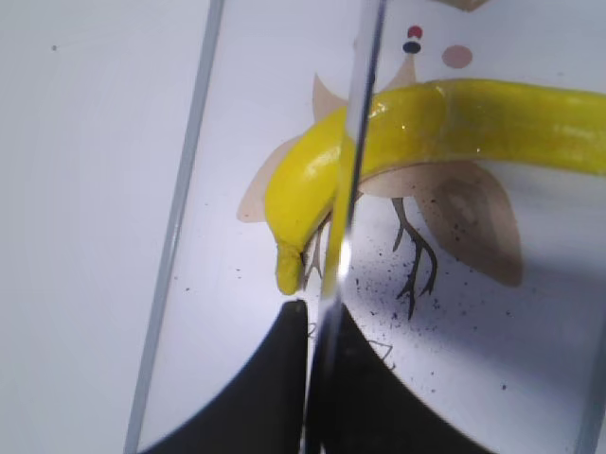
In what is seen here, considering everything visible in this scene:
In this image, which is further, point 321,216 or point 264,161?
point 264,161

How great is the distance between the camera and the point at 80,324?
0.876 feet

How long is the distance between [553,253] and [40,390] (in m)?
0.29

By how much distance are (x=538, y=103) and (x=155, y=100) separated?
0.19 m

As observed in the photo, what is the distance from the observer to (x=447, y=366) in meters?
0.22

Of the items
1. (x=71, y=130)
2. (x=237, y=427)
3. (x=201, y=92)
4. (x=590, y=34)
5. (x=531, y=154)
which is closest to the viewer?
(x=237, y=427)

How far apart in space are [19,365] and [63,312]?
4.6cm

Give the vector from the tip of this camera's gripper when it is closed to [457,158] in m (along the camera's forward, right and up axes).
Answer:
(0.069, 0.059, 0.055)

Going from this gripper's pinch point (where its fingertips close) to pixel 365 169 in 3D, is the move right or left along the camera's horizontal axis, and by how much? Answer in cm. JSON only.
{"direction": "right", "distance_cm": 2.3}

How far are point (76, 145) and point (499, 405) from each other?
25.7 centimetres

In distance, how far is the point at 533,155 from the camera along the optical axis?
0.601 feet

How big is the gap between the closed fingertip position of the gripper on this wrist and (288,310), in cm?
1.6

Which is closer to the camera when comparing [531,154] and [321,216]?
[531,154]

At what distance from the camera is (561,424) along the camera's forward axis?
0.675ft

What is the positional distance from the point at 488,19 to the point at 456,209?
0.09 metres

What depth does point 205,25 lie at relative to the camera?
245 millimetres

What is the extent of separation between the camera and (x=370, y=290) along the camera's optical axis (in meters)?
0.22

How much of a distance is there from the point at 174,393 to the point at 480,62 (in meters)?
0.23

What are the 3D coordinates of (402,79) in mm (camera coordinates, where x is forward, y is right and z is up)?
(221, 46, 63)

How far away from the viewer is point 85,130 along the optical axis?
0.867 feet

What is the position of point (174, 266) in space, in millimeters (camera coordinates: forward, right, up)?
(250, -71, -29)

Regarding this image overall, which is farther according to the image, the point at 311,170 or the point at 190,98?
the point at 190,98

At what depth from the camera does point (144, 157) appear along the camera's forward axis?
0.839 feet

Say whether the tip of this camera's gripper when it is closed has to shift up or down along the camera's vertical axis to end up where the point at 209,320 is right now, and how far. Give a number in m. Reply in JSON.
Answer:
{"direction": "down", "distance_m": 0.024}

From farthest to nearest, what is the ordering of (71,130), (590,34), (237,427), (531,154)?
(71,130)
(590,34)
(531,154)
(237,427)

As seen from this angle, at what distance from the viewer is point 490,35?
0.695 feet

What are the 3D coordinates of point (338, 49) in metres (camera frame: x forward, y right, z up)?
(0.227, 0.016, 0.080)
